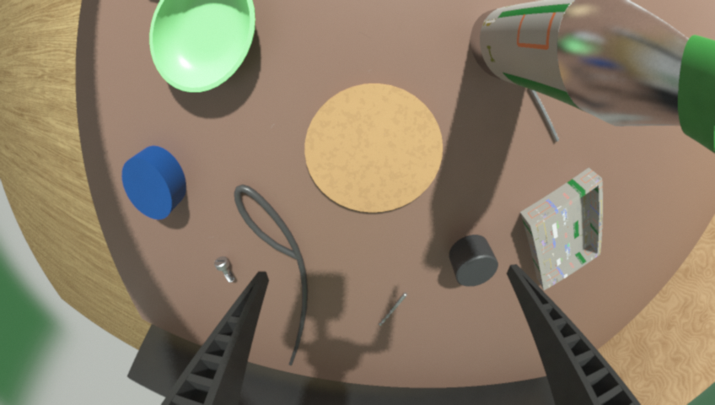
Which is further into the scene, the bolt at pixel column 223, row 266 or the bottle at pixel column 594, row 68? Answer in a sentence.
Depth comparison of the bolt at pixel column 223, row 266 and the bottle at pixel column 594, row 68: the farther is the bolt.

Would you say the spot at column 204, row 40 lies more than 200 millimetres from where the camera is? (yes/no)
no

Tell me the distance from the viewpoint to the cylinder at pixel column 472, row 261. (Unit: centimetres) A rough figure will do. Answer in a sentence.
The cylinder at pixel column 472, row 261 lies at roughly 20 centimetres from the camera.

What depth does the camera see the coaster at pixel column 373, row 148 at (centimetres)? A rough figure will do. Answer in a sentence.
Measured from the camera, the coaster at pixel column 373, row 148 is 17 centimetres away.

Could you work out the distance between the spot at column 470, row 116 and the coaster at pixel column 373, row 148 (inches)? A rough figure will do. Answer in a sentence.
From the spot at column 470, row 116 to the coaster at pixel column 373, row 148 it is 3 inches.

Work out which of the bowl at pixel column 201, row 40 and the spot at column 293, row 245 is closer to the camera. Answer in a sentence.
When the bowl at pixel column 201, row 40 and the spot at column 293, row 245 are compared by distance to the camera, the closer is the bowl at pixel column 201, row 40.

